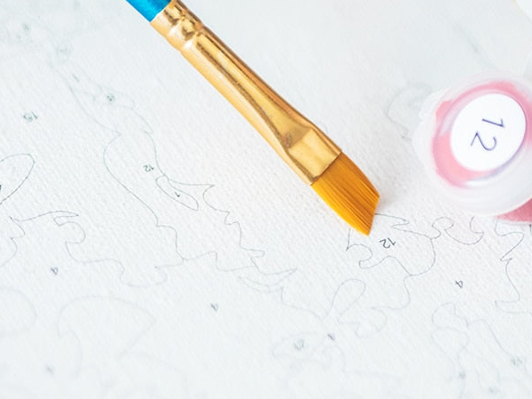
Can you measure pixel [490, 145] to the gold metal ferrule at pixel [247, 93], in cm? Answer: distance from pixel [490, 145] to the gold metal ferrule at pixel [247, 93] is roughly 4.2 cm
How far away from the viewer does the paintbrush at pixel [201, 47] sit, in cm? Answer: Looking through the camera, the paintbrush at pixel [201, 47] is about 21.2 cm away.
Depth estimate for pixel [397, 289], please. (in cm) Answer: Along the camera's viewing axis, pixel [397, 289] is 21.5 cm out.
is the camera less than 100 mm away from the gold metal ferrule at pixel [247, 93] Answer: Nope
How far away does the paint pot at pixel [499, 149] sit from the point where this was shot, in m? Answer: The paint pot at pixel [499, 149] sits 0.200 m from the camera.
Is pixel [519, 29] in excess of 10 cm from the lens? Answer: Yep
